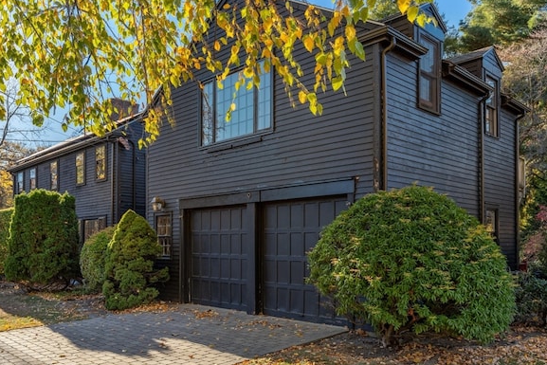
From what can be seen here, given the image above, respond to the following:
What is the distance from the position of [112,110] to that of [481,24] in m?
22.4

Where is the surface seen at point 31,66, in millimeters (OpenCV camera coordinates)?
(-2874, -1375, 5638)

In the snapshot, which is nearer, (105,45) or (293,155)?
(105,45)

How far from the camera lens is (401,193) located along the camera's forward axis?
7.12 metres

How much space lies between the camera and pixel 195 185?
11570 millimetres

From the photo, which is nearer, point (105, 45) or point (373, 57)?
point (105, 45)

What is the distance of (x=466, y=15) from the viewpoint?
25.6 meters

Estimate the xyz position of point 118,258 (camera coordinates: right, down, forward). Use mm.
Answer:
(-3602, 1767, 11143)

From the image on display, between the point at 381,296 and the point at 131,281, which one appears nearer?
the point at 381,296

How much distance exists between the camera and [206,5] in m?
4.67

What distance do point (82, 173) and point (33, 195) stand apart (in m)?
4.68

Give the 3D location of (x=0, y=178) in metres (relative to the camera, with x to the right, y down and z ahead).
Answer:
(-18.43, -0.26, 32.06)

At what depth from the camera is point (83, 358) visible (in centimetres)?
673

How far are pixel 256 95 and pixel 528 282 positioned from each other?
21.3 ft

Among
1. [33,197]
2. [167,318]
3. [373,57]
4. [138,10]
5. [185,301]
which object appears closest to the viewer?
[138,10]

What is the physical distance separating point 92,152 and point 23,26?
13398 millimetres

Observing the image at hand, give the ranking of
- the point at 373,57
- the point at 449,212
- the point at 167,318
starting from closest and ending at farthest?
1. the point at 449,212
2. the point at 373,57
3. the point at 167,318

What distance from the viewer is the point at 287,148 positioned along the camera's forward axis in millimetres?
9523

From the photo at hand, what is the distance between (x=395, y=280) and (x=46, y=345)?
5.48 meters

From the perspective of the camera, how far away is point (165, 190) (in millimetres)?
12538

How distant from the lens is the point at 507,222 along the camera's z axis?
12757 millimetres

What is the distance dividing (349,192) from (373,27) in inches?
115

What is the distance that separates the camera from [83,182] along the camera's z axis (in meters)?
18.7
